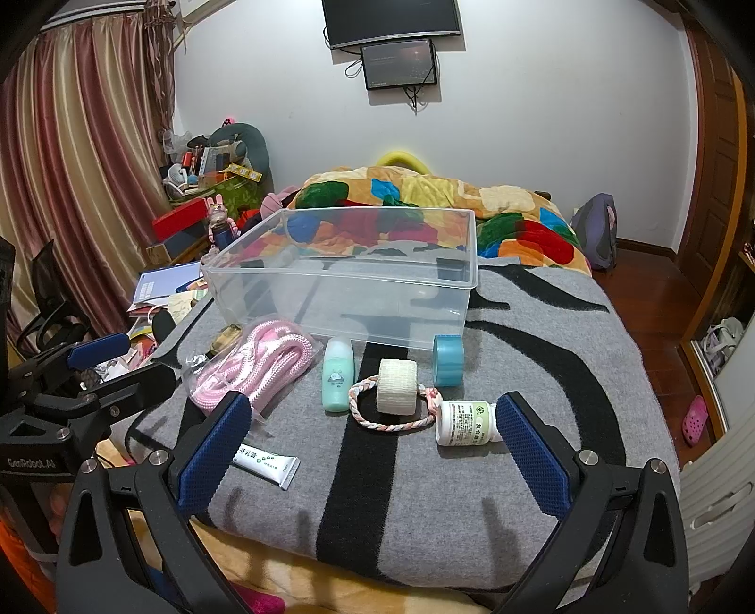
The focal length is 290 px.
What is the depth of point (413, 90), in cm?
126.7
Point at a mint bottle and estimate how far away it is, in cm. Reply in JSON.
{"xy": [337, 380], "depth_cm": 21.4}
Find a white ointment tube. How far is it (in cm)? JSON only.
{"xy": [266, 461], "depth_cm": 16.7}
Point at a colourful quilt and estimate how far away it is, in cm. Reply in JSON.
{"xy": [429, 191], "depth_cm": 84.6}
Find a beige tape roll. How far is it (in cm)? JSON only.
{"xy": [396, 386], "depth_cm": 17.8}
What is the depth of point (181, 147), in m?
1.49
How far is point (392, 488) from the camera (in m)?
0.15
